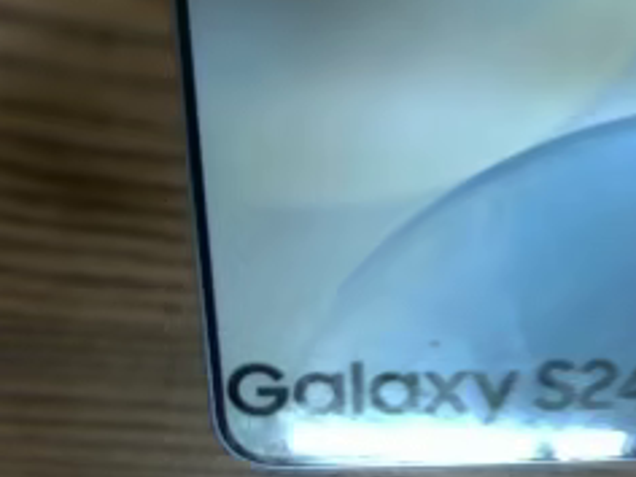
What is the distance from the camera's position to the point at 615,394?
127 millimetres

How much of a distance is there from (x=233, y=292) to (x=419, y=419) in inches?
1.32

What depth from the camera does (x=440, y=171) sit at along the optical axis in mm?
119

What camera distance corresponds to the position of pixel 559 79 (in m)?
0.113

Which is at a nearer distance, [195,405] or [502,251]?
[502,251]

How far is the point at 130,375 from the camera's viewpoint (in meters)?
0.142

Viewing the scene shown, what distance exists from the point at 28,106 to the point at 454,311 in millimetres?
64

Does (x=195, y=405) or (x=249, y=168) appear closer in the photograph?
(x=249, y=168)

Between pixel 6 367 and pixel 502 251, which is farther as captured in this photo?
pixel 6 367

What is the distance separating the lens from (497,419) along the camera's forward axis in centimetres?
13.1

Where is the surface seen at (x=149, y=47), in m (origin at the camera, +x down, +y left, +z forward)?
(-0.025, 0.021, 0.124)

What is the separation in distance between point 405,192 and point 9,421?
73 millimetres

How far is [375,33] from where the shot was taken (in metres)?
0.114

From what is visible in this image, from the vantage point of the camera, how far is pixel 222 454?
146mm

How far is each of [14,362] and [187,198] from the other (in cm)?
3.8

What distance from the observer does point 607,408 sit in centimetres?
12.8

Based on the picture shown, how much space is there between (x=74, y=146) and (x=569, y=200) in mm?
69

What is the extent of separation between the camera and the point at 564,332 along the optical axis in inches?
4.91

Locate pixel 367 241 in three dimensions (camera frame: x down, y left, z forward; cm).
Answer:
(0.0, -0.7, 12.4)

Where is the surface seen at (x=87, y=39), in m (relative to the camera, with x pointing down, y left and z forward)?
(-0.026, 0.029, 0.125)
